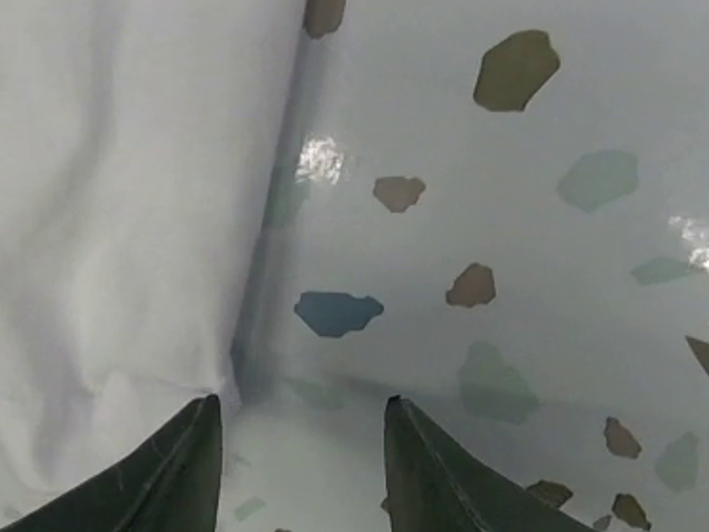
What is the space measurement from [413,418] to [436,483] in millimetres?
31

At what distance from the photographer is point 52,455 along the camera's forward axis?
0.178 m

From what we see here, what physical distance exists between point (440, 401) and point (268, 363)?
40 millimetres

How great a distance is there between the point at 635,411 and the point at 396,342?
0.165 ft

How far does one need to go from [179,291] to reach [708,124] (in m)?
0.108

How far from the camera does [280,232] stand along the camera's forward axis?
0.529 ft

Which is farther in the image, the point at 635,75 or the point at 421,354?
the point at 421,354

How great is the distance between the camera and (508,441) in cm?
16.2

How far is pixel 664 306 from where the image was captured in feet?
0.474

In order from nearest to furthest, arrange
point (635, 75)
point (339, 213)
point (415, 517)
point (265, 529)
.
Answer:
point (415, 517) → point (635, 75) → point (339, 213) → point (265, 529)

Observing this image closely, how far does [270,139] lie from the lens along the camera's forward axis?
0.153 m

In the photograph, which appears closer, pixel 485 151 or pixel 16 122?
pixel 485 151

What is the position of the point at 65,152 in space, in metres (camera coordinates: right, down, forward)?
(-0.066, -0.026, 0.169)

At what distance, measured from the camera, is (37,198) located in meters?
0.174

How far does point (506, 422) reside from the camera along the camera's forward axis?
0.526 feet

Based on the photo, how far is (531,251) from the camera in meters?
0.148

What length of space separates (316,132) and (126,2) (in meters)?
0.048

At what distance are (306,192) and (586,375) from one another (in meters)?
0.068

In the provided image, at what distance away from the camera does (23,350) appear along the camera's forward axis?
0.173m

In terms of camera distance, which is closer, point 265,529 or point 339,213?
point 339,213

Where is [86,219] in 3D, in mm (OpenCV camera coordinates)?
(-62, -11, 170)

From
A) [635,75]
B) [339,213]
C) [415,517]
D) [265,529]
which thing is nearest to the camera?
[415,517]

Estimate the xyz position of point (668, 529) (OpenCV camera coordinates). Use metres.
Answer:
(0.066, 0.056, 0.158)
